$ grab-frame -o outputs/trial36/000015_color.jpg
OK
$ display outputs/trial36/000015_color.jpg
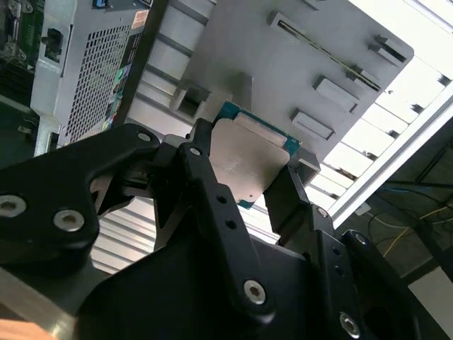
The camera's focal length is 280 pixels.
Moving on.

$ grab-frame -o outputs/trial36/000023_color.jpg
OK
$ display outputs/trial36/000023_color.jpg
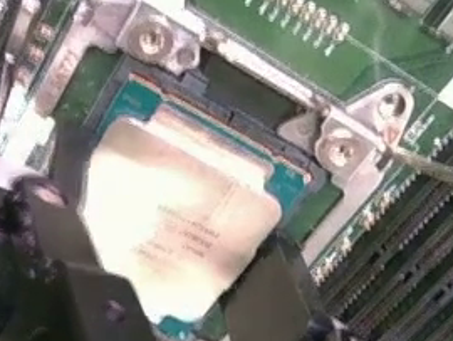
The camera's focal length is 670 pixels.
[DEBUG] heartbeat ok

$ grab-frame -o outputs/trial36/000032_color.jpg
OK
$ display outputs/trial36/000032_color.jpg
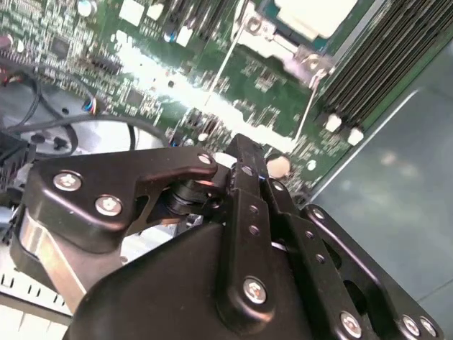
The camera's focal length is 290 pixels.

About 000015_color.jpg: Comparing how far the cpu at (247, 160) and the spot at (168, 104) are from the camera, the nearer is the cpu at (247, 160).
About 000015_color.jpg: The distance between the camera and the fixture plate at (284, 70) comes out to 330mm.
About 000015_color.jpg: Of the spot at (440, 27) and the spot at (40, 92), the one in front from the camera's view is the spot at (40, 92).
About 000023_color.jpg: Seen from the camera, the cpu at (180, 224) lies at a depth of 146mm.
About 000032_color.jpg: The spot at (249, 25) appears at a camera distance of 177mm.
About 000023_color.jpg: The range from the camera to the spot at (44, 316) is 85mm.
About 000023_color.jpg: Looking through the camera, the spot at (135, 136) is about 138mm away.
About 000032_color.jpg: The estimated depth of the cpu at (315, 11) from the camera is 171mm.
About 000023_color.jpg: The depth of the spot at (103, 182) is 140mm.
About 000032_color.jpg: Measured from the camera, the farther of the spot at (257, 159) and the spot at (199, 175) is the spot at (257, 159).
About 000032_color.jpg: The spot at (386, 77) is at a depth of 197mm.
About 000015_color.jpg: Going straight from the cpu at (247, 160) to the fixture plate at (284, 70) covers 224mm.
